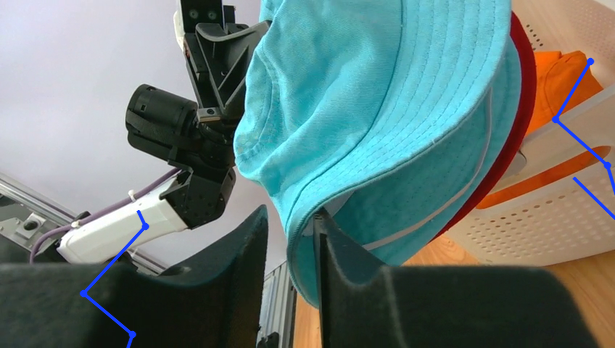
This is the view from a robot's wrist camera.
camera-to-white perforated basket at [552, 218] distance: 292 millimetres
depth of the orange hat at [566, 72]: 371 millimetres
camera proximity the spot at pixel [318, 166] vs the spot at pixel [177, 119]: the spot at pixel [318, 166]
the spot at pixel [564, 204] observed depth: 278 millimetres
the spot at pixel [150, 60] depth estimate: 600 millimetres
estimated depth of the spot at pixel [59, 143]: 709 millimetres
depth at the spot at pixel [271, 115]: 182 millimetres
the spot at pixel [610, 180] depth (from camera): 255 millimetres
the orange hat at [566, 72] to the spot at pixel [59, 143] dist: 943 millimetres
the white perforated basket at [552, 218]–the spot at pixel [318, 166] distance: 273 millimetres
